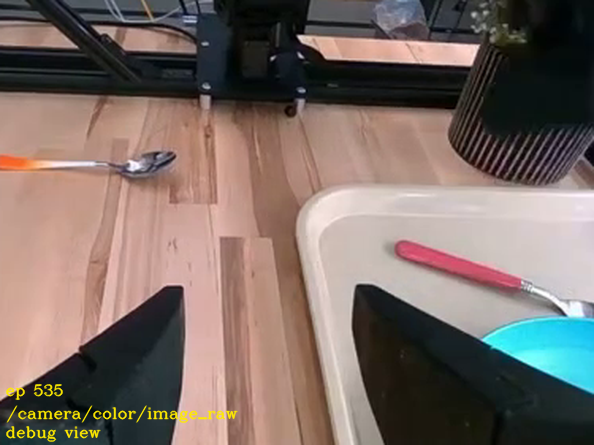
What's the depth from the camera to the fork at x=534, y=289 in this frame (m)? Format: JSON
{"estimate_m": 0.426}
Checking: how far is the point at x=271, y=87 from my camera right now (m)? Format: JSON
{"estimate_m": 0.569}
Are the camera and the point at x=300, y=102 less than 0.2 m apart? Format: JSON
{"estimate": false}
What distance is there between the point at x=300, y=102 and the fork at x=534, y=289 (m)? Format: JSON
{"estimate_m": 0.295}
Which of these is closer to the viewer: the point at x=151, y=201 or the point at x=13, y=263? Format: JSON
{"estimate": "point at x=13, y=263"}
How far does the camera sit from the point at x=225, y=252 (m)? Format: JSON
{"estimate_m": 0.410}
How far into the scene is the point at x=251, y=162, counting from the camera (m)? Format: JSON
{"estimate_m": 0.501}
